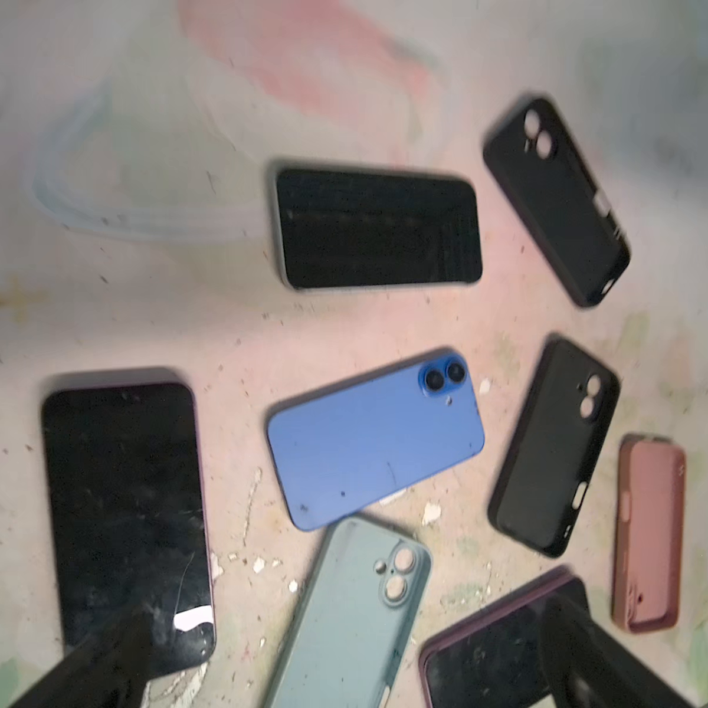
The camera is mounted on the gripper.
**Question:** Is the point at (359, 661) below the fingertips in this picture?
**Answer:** Yes

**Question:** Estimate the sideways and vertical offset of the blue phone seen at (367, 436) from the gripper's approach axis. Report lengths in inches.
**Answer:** 0.7 inches right, 2.1 inches down

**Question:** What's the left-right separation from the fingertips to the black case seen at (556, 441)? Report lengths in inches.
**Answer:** 6.8 inches right

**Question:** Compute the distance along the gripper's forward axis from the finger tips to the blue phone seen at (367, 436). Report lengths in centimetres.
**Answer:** About 15.4 centimetres

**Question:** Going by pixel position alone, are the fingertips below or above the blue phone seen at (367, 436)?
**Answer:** Below

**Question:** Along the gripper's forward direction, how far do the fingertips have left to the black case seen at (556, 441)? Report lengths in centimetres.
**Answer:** About 20.0 centimetres

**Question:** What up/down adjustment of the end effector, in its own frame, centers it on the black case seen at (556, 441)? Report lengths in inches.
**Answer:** 3.5 inches down

